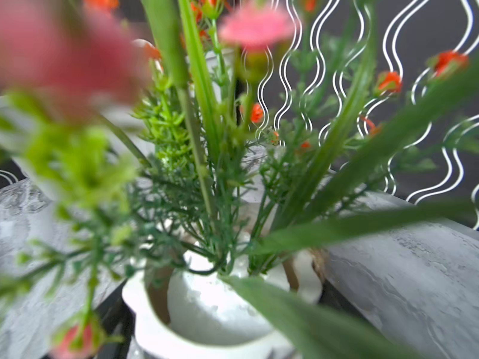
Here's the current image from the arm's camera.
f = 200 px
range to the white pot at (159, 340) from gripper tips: 3.5 centimetres
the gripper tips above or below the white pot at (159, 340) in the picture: above
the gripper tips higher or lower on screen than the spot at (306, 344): higher
